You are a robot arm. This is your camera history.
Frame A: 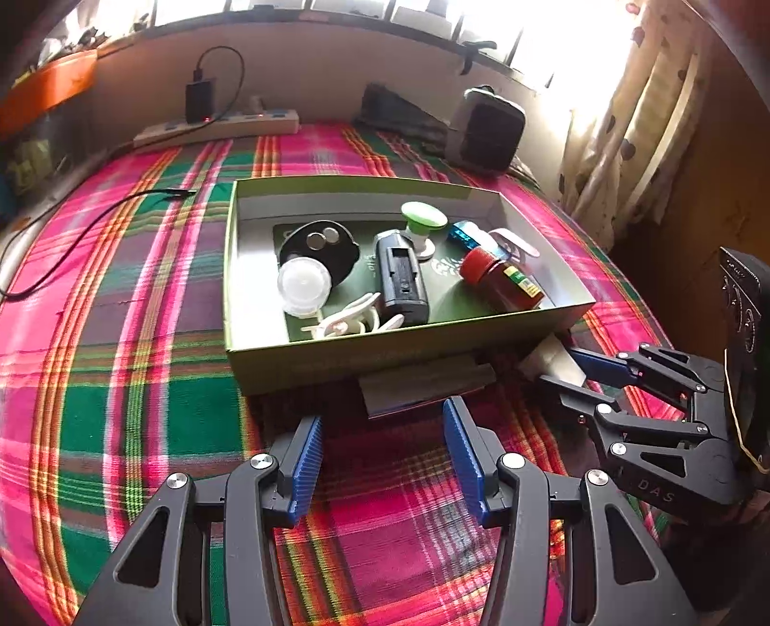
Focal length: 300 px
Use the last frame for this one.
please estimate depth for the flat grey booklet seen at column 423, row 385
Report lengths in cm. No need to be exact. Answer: 14cm
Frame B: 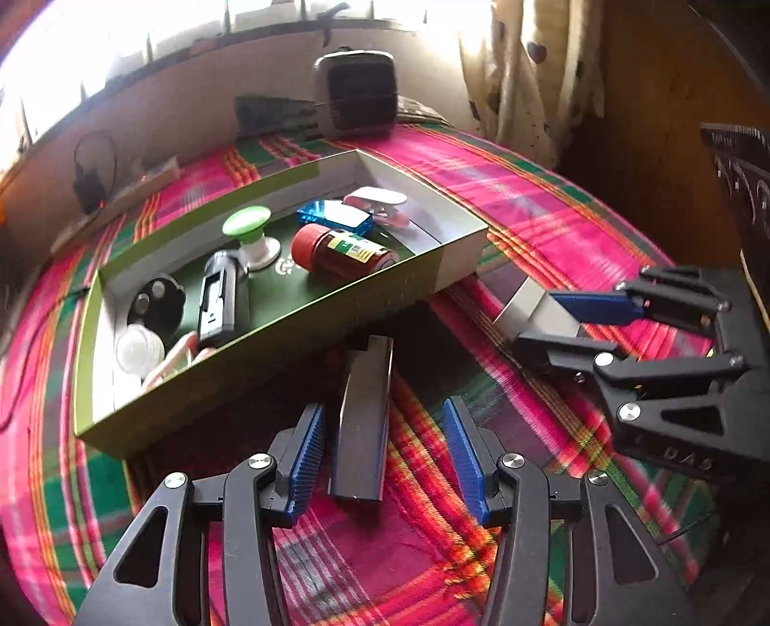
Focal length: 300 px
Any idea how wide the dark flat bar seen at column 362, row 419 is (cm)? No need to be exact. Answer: 2cm
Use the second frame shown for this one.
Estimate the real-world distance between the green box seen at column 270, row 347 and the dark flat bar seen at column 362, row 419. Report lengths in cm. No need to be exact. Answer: 5cm
